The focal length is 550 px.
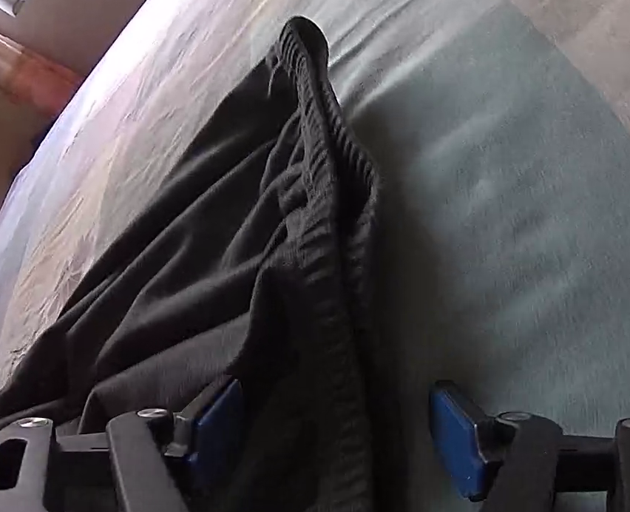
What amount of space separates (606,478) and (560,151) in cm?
10.9

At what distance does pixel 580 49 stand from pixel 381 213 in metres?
0.098

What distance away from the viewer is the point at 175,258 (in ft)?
0.945

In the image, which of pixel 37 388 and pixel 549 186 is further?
pixel 37 388

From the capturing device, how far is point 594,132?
0.494ft

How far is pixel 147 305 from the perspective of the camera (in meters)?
0.274

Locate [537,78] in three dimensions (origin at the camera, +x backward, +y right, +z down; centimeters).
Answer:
(-17.9, 7.9, -6.4)

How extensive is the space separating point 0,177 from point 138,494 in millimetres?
3097

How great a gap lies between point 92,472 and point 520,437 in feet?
0.247

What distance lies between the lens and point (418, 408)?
153 millimetres

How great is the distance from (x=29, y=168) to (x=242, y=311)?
5.323 feet

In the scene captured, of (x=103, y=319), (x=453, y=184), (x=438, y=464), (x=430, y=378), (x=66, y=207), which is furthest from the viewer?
(x=66, y=207)

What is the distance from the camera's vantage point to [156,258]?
297 mm

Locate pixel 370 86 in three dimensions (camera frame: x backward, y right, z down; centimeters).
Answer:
(-26.2, 2.7, -8.3)

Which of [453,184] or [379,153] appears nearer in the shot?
[453,184]

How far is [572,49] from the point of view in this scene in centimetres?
17.2

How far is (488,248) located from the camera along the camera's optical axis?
165mm

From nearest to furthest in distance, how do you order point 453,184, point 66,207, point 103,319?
point 453,184
point 103,319
point 66,207

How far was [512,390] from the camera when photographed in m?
0.138

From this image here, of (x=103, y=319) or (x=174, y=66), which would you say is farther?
(x=174, y=66)

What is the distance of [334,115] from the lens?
0.730ft

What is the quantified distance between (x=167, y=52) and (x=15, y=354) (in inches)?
17.00

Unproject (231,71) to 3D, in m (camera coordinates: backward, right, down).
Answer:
(-0.441, -0.071, -0.154)
